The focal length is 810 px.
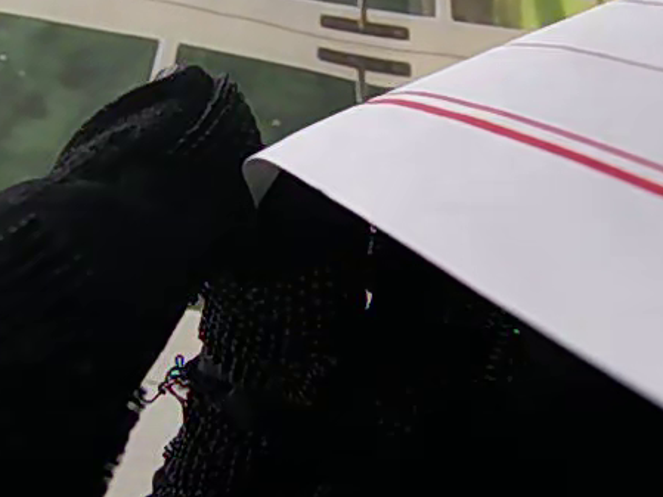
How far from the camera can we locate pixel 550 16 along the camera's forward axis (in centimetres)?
62.0

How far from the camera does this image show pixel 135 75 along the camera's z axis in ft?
1.689

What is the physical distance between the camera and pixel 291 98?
0.537m

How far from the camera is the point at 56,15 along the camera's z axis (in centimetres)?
51.9

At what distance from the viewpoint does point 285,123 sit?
0.527 meters

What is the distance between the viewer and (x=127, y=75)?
0.513 meters

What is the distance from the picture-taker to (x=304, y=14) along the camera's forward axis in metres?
0.573

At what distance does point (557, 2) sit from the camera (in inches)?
24.58
